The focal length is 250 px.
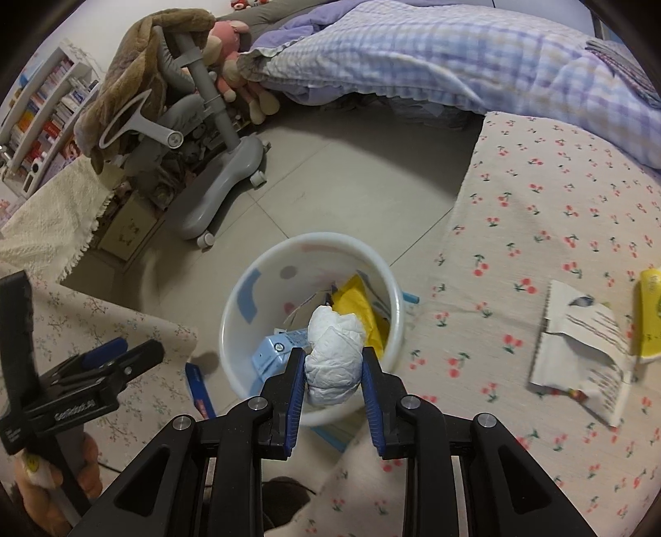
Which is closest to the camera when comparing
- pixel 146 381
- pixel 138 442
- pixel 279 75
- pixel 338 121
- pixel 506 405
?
pixel 506 405

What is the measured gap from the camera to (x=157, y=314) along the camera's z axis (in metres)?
0.876

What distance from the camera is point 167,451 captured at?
0.050 meters

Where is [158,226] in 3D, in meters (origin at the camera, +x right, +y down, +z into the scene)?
(-1.076, -0.398, 1.268)

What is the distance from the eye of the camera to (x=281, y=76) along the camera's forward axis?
2.507ft

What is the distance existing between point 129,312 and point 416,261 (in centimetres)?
64.2

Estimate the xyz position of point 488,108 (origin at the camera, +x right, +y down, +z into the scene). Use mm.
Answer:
(287, -339, 313)

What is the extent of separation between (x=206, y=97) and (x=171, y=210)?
21.68 inches

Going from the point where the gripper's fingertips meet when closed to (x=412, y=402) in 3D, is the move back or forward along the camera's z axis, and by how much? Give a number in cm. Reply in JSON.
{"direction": "back", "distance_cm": 5.5}

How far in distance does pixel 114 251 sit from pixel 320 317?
1748 mm

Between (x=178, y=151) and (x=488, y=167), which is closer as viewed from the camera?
(x=488, y=167)

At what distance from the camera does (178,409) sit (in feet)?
1.528

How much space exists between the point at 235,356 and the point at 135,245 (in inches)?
61.74

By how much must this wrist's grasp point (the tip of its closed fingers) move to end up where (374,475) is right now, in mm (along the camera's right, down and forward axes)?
(28, 89, 11)

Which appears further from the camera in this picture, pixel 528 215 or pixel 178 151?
pixel 178 151

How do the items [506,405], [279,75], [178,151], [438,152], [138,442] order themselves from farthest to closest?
[178,151]
[279,75]
[438,152]
[138,442]
[506,405]

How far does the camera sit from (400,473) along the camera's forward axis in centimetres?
13.3

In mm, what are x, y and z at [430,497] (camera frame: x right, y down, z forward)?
(22, 46, 39)

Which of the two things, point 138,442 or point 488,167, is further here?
point 138,442

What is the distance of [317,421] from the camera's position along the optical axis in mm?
179

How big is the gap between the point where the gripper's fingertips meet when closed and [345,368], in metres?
0.020

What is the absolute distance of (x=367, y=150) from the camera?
78.0 cm

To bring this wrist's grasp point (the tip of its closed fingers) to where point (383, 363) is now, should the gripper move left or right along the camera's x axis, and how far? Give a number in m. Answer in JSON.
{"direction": "right", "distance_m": 0.037}

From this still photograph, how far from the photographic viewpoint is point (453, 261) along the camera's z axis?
0.612 ft

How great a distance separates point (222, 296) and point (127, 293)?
36.20 inches

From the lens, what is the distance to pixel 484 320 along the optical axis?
6.11 inches

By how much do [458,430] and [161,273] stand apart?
1.260 meters
